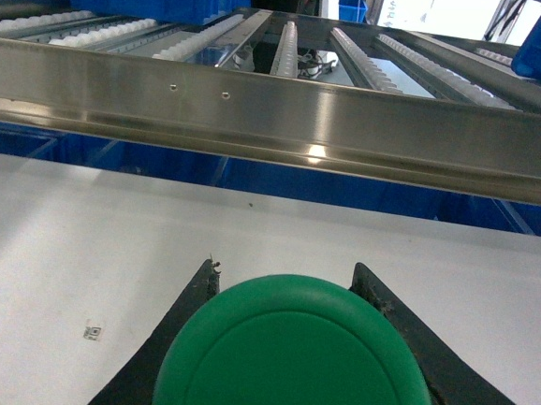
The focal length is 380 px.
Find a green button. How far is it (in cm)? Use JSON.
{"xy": [285, 339], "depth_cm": 6.2}
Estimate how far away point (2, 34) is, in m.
0.589
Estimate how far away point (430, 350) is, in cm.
6.8
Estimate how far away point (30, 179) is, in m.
0.484
